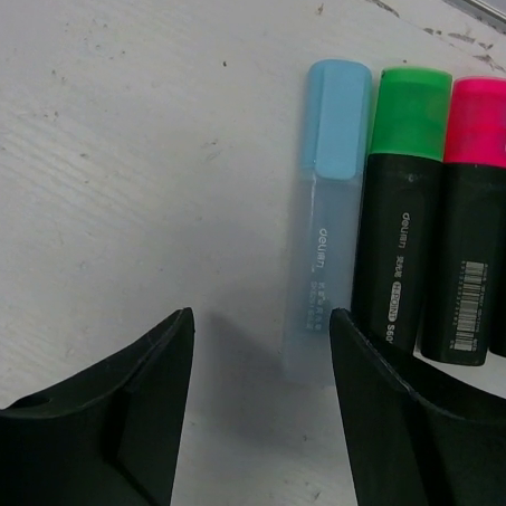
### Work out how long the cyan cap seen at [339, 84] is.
About 4 cm

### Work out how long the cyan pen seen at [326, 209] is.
About 12 cm

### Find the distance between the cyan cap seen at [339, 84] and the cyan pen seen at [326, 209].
About 4 cm

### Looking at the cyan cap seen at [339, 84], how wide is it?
About 2 cm

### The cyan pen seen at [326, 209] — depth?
About 16 cm

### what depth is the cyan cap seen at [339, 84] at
About 15 cm

